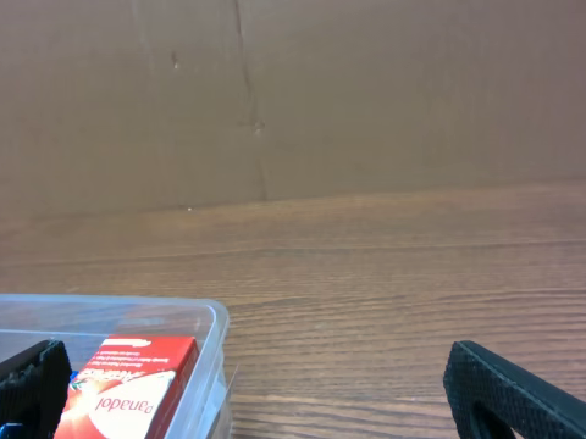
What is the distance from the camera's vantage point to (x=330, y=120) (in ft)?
1.88

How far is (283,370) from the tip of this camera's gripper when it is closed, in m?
0.25

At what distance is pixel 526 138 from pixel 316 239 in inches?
12.83

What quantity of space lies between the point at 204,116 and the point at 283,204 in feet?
0.59

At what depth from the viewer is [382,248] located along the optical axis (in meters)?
0.48

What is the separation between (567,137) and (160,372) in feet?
1.96

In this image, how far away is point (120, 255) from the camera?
20.88 inches

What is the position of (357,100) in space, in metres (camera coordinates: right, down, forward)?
(0.087, -0.165, 0.561)

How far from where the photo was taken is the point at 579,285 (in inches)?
15.47

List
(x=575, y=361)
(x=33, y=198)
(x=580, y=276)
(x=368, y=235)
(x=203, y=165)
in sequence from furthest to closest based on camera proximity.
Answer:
(x=33, y=198) → (x=203, y=165) → (x=368, y=235) → (x=580, y=276) → (x=575, y=361)

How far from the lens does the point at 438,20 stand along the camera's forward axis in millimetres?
510

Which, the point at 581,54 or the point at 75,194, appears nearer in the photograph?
the point at 581,54

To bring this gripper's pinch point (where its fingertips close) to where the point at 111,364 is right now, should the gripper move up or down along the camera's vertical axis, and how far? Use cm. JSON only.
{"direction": "down", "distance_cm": 6.0}

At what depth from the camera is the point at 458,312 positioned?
374 mm

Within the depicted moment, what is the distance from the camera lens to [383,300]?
15.68 inches

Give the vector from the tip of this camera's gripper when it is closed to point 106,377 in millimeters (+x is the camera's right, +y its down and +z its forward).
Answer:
(-106, 65, 142)

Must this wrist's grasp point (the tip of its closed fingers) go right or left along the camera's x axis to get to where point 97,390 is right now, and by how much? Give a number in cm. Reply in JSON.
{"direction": "left", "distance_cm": 10.8}

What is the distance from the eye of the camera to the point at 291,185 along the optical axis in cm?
62.6

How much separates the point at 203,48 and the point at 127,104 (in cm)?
14.6

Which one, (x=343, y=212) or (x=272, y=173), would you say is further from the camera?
(x=272, y=173)

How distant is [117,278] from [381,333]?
32.0 centimetres

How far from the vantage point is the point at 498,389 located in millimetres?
78

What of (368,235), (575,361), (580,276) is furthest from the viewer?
(368,235)

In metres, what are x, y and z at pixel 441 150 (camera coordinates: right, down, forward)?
(0.210, -0.099, 0.589)

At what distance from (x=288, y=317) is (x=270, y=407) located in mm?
101

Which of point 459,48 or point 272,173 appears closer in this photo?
point 459,48

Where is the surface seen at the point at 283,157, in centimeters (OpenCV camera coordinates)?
(-1.5, -9.4, 60.4)
